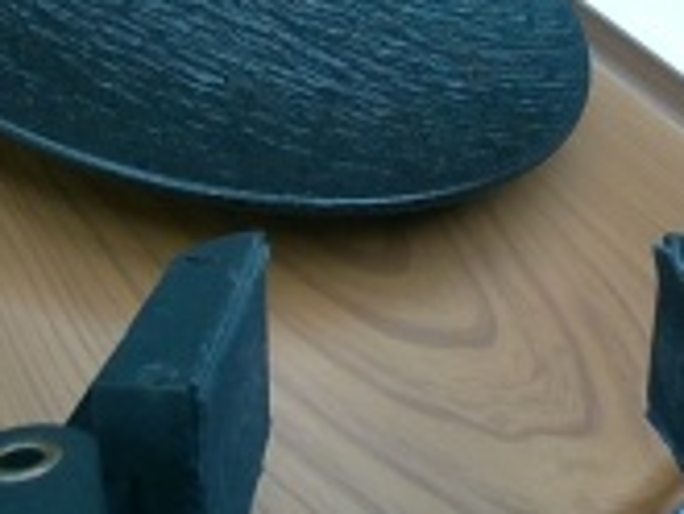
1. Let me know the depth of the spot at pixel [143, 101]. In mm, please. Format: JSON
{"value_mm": 209}
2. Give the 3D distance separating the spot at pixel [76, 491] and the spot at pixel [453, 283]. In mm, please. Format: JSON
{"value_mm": 154}
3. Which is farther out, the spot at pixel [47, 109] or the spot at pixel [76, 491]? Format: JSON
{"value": "spot at pixel [47, 109]"}
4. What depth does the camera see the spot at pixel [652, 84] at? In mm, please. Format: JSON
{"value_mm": 298}
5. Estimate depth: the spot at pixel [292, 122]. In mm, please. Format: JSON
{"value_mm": 218}
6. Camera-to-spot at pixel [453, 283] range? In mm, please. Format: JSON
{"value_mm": 212}
